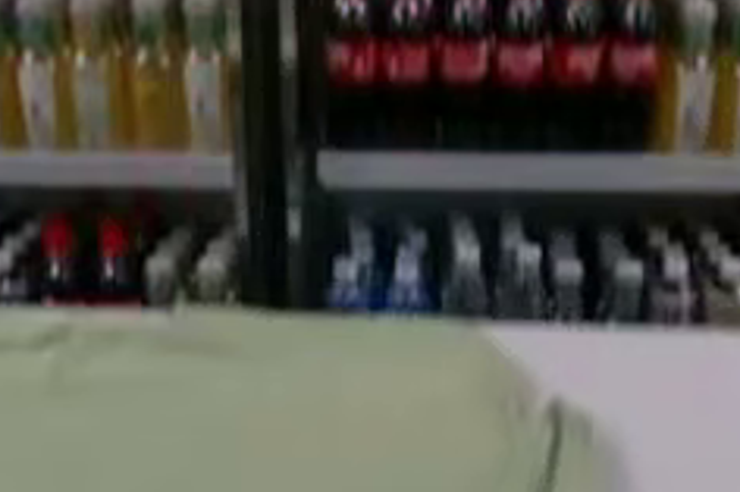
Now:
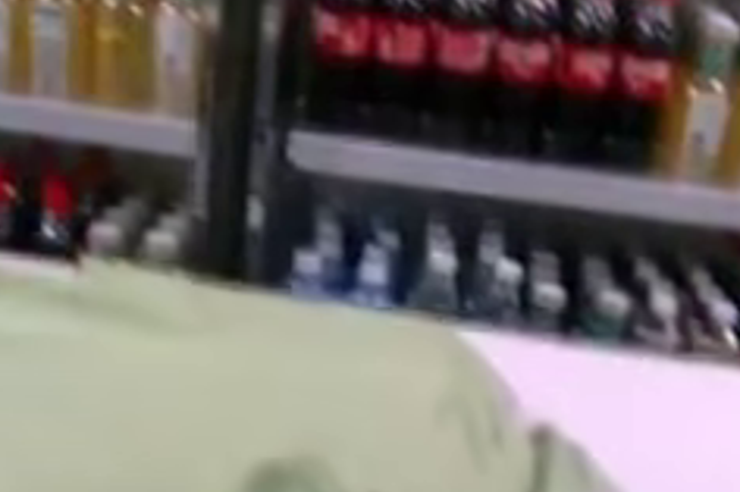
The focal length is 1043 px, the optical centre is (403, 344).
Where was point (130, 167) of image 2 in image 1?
[175, 204]
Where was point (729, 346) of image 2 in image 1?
[738, 300]
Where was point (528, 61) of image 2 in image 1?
[525, 63]
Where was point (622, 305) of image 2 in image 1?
[638, 274]
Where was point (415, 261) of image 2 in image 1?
[443, 257]
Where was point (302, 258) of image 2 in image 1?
[340, 266]
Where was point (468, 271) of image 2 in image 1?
[493, 259]
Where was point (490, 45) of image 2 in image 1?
[489, 53]
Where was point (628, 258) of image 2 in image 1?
[641, 229]
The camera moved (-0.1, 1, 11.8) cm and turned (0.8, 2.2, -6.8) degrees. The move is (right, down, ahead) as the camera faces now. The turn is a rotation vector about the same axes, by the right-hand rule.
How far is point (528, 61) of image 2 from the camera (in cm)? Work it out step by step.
Match in image 1: (525, 63)
Lens distortion: small
Without the rotation = (525, 63) rotated by (-0.8, -2.2, 6.8) degrees = (516, 94)
Disparity in y = 94 - 61 = 33 px
Pixels from centre = 94 - 344 = -250 px
Depth = (focal length * move down - pixels from centre * move ahead) / disparity = (1043 * 1 - (-250) * 11.8) / 33 = (1043 - (-2950)) / 33 = 3993 / 33 = 121.0 cm
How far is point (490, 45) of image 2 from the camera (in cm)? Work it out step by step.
Match in image 1: (489, 53)
Lens distortion: small
Without the rotation = (489, 53) rotated by (-0.8, -2.2, 6.8) degrees = (481, 79)
Disparity in y = 79 - 45 = 34 px
Pixels from centre = 79 - 344 = -265 px
Depth = (focal length * move down - pixels from centre * move ahead) / disparity = (1043 * 1 - (-265) * 11.8) / 34 = (1043 - (-3127)) / 34 = 4170 / 34 = 122.6 cm
